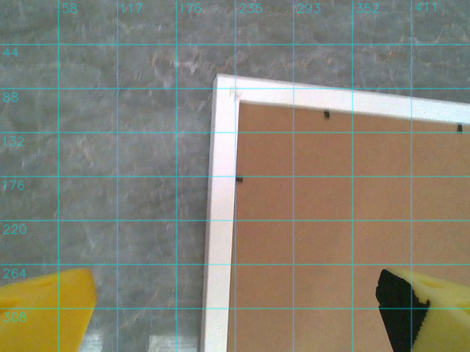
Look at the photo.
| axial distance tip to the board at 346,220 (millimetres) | 146 |
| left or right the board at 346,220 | right |
